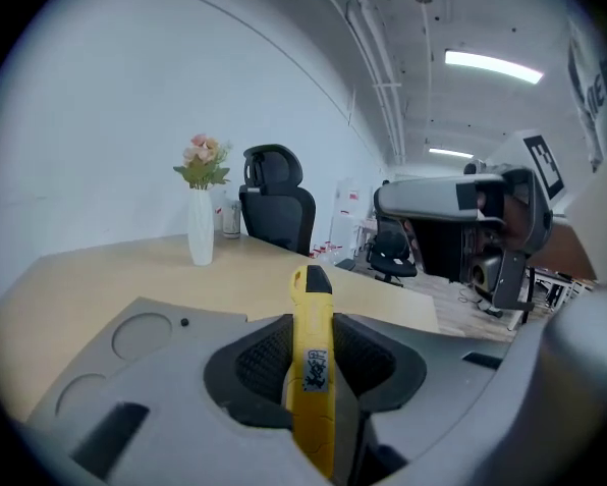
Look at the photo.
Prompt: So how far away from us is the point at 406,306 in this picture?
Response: 0.29 meters

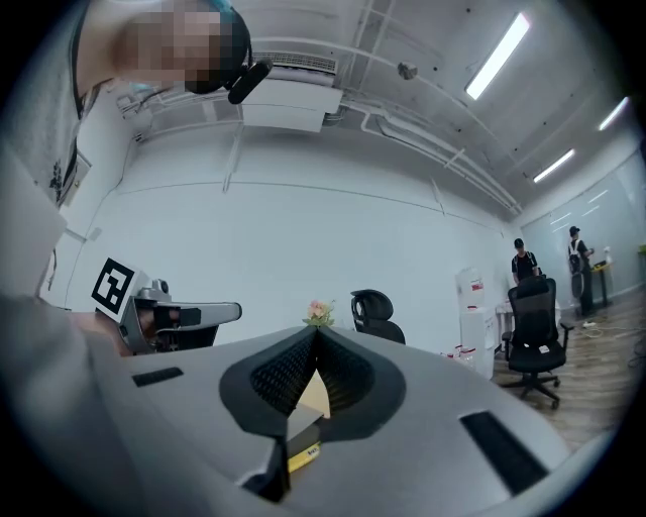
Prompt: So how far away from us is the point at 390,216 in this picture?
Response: 1.50 meters

